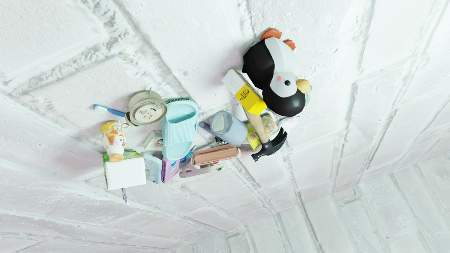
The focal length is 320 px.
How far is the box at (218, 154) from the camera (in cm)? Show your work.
Edges: (192, 160), (240, 149)
Actual size across the view: about 17.0 cm
Apparent size = sqrt((240 - 192)^2 + (160 - 149)^2) = 49 px
Distance = focal length * actual size / apparent size = 320 * 17.0 / 49 = 111.0 cm
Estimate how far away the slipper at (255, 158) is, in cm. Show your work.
Edges: (217, 148), (272, 148)
Actual size across the view: about 19.8 cm
Apparent size = 272 - 217 = 55 px
Distance = focal length * actual size / apparent size = 320 * 19.8 / 55 = 115.2 cm
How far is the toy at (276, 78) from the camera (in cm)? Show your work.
Edges: (255, 43), (302, 110)
Actual size across the view: about 18.9 cm
Apparent size = sqrt((302 - 255)^2 + (110 - 43)^2) = 82 px
Distance = focal length * actual size / apparent size = 320 * 18.9 / 82 = 73.8 cm
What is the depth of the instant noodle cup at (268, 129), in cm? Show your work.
Edges: (246, 138), (274, 121)
Actual size across the view: about 11.1 cm
Apparent size = sqrt((274 - 246)^2 + (138 - 121)^2) = 33 px
Distance = focal length * actual size / apparent size = 320 * 11.1 / 33 = 107.6 cm
